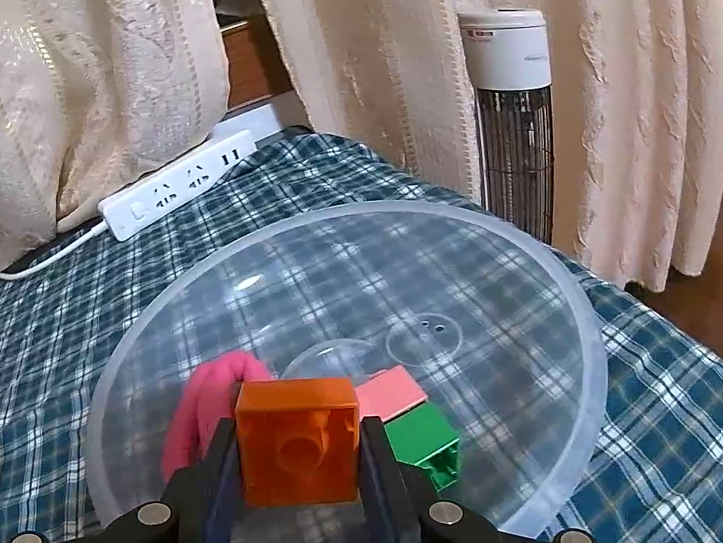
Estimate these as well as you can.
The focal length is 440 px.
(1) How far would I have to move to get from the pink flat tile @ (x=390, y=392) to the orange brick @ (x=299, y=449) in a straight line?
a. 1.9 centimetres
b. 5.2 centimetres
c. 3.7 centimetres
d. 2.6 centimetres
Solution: b
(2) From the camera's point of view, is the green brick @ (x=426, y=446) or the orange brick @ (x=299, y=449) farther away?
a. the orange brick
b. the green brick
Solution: b
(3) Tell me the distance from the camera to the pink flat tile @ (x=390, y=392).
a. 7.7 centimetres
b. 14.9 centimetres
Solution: b
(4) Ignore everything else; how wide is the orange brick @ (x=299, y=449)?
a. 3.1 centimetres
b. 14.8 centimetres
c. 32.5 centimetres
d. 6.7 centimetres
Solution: a
